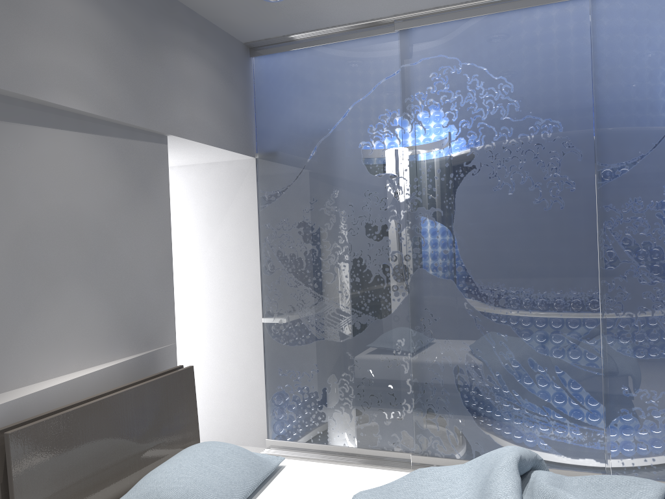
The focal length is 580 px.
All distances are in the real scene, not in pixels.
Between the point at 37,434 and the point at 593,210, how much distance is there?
284cm

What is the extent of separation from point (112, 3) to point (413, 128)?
1773 mm

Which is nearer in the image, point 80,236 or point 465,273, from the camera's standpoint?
point 80,236

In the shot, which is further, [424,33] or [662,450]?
[424,33]

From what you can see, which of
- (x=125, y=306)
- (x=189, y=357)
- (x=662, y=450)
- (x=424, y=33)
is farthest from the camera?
(x=189, y=357)

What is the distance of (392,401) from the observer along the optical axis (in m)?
3.62

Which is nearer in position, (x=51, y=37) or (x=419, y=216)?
(x=51, y=37)

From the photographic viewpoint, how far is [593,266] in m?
3.16

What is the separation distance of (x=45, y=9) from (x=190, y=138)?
3.43 ft

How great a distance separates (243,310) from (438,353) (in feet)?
4.54

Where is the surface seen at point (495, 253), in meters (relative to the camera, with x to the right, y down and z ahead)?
(0.94, 0.02, 3.34)

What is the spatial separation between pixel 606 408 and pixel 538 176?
4.34ft

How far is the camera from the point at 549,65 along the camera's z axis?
10.5ft

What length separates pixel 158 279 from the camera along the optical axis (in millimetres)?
2942

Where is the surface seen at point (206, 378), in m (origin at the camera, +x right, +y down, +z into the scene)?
(-0.90, 0.93, 4.14)

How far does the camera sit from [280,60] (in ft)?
12.6

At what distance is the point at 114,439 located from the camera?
90.9 inches

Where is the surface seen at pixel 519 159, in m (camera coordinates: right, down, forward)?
(1.06, -0.51, 3.28)

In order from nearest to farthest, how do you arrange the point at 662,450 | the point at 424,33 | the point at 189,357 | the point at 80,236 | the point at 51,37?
the point at 51,37 → the point at 80,236 → the point at 662,450 → the point at 424,33 → the point at 189,357

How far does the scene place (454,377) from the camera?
3.45 metres

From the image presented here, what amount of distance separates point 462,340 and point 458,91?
4.81 ft

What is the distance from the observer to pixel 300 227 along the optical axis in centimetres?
381

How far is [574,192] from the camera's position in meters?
3.18
